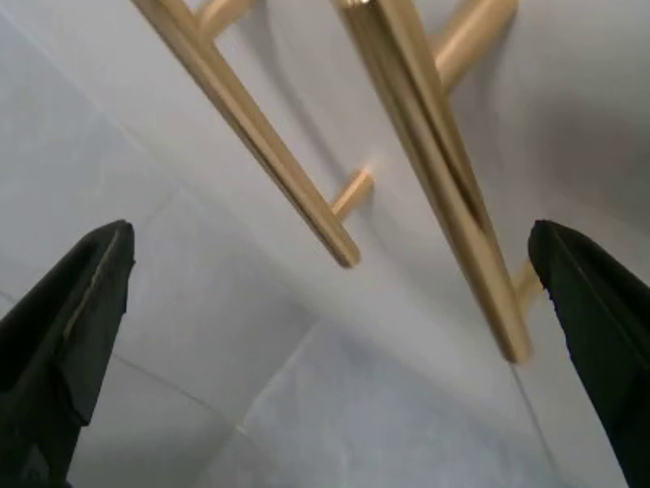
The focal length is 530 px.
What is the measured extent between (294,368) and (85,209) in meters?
0.435

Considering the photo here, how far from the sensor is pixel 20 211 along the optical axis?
493mm

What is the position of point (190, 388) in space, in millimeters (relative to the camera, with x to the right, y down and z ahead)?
(-186, 199, 721)

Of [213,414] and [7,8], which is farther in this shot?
[213,414]

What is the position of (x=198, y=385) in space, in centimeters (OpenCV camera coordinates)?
(-17.7, 19.7, 73.0)

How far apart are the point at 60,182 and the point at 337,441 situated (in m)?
0.535

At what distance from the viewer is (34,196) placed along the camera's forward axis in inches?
19.59

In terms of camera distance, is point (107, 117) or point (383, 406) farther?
point (383, 406)

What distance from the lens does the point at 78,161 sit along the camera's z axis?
514 millimetres

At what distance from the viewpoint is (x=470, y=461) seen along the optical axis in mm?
690

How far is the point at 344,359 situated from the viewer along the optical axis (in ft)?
2.767

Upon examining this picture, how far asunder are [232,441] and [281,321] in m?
0.216

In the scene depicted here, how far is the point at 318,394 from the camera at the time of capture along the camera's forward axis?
840 millimetres

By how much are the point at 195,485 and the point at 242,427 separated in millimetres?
117

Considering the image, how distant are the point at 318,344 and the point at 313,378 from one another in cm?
5.6

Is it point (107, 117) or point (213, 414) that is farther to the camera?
point (213, 414)

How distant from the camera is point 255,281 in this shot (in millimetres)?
724

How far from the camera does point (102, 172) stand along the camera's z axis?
0.535 meters

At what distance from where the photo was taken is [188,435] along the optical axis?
0.756m

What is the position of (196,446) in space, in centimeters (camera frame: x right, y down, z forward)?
(-19.2, 30.3, 78.0)

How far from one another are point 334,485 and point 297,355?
196mm
